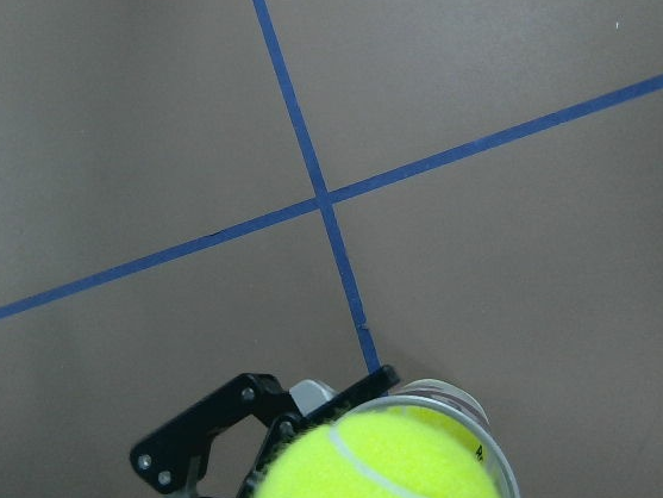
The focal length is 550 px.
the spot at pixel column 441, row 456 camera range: 5 inches
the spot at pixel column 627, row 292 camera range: 15 inches
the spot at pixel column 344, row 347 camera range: 16 inches
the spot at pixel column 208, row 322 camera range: 17 inches
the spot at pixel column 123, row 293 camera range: 18 inches
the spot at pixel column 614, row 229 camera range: 15 inches
